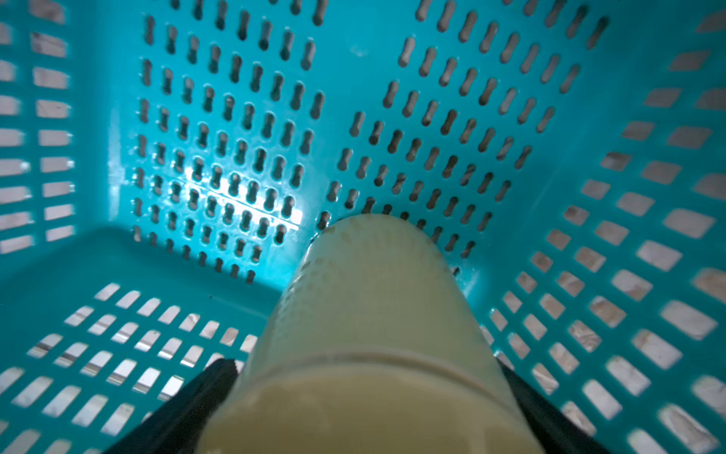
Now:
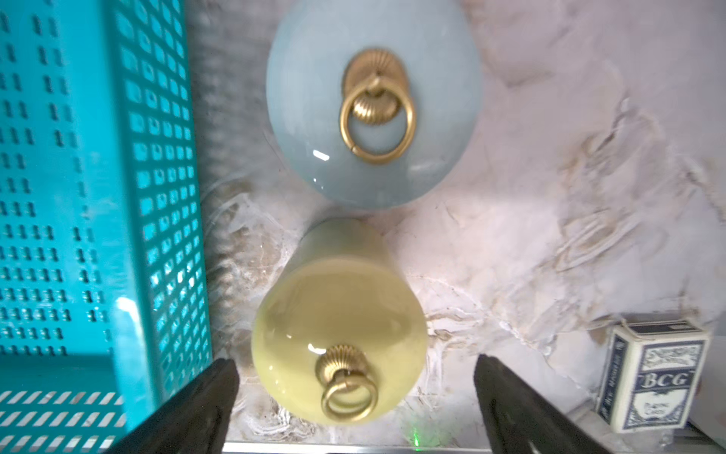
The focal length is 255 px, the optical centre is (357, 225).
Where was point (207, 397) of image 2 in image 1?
on the gripper
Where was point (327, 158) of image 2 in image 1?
moved
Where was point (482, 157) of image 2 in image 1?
out of view
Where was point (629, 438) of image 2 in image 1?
out of view
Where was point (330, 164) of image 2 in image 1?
moved
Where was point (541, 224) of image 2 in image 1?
out of view
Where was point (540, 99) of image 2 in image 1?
out of view
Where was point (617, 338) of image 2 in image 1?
out of view
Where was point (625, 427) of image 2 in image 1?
out of view
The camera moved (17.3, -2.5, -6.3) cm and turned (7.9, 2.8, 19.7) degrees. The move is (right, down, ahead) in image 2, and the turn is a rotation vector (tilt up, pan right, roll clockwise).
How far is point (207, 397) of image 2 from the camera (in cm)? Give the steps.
In image 1: it moves with the camera, so can't triangulate
Estimated depth ≈ 7.9 cm
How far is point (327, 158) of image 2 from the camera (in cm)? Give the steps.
In image 1: it moved, so can't triangulate
Estimated depth ≈ 9.0 cm
